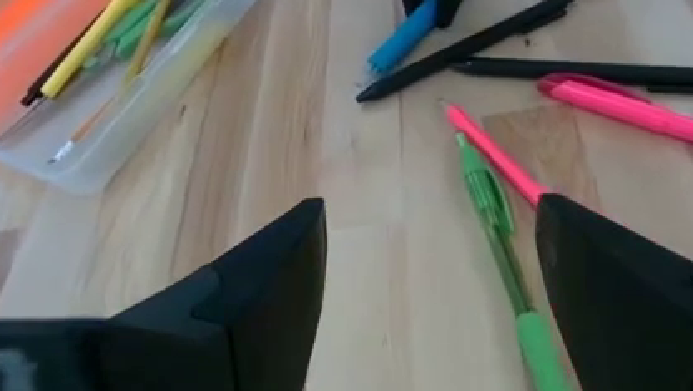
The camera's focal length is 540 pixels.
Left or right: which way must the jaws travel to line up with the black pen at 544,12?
It's right for the black pen at 544,12.
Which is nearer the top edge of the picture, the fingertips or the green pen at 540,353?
The fingertips are closer to the top edge than the green pen at 540,353.
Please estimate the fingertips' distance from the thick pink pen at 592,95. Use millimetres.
It measures 185 mm.
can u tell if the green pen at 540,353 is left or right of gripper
That's right.
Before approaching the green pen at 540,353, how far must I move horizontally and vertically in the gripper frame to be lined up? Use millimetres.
Shift 47 mm right and 92 mm down.
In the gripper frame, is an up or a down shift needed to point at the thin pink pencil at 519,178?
The gripper should go down.
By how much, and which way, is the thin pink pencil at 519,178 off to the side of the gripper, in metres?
Probably 0.051 m right.
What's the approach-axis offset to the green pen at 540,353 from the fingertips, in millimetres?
I'd say 64 mm.
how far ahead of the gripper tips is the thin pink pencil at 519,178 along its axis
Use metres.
Close to 0.132 m.
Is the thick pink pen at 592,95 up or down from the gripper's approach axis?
Go down.
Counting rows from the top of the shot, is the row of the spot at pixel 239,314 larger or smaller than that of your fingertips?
The row number is larger for the spot at pixel 239,314.
